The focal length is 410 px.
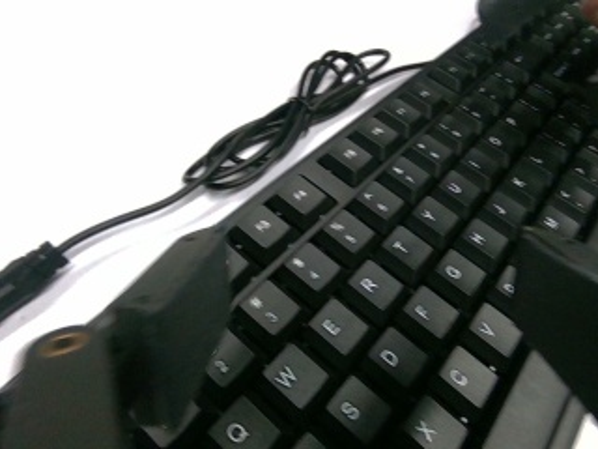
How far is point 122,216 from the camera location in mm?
154

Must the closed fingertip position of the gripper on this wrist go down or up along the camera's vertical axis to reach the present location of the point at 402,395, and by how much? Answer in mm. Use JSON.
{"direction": "down", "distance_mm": 42}

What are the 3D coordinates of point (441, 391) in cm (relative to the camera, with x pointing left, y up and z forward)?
(-4.1, -4.8, 11.3)

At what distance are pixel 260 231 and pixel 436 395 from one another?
7.4 cm

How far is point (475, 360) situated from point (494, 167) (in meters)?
0.08

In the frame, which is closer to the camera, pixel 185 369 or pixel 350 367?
pixel 185 369

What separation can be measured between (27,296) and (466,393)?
141 mm

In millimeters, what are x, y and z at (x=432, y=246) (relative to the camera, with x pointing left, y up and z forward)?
(-48, -8, 142)

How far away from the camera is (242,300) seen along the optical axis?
0.13m

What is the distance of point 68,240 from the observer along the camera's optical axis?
14.8 centimetres

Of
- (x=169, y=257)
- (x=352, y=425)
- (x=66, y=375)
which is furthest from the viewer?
(x=352, y=425)

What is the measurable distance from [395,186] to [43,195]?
0.14 m

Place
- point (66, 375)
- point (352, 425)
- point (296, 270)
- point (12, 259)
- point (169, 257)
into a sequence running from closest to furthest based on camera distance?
point (66, 375), point (169, 257), point (352, 425), point (296, 270), point (12, 259)

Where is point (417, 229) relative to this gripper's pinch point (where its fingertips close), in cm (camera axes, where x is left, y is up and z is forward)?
(-2.3, 0.5, 3.3)

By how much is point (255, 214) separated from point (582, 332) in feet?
0.33

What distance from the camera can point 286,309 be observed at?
123 millimetres

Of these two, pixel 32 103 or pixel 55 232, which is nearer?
pixel 55 232

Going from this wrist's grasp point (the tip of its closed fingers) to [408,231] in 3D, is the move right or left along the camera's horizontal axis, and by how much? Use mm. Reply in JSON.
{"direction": "right", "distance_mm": 18}

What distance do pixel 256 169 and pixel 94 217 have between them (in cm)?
6.6

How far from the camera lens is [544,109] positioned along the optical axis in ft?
0.62

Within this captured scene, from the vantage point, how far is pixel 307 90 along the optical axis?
0.664 feet

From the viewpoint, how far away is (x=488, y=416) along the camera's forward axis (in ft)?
0.37

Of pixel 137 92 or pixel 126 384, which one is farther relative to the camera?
pixel 137 92

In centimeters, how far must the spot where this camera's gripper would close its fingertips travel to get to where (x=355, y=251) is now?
2.4

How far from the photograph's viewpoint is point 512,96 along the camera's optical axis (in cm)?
19.4

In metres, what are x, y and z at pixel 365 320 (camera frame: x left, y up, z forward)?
(-0.021, -0.030, 0.123)

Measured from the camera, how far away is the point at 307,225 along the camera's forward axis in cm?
14.4
